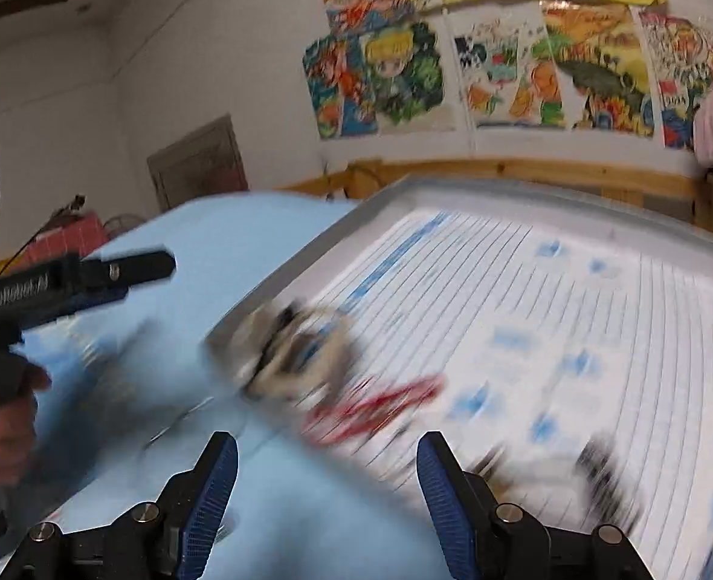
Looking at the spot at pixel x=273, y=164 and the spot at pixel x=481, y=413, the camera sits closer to the spot at pixel x=481, y=413.
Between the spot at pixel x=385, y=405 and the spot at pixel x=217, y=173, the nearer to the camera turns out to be the spot at pixel x=385, y=405.
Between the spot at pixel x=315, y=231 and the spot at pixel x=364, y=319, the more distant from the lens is the spot at pixel x=315, y=231.
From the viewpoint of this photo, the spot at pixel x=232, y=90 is 139.0 centimeters away.
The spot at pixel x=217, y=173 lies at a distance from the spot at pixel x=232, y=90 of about 44.6 centimeters.
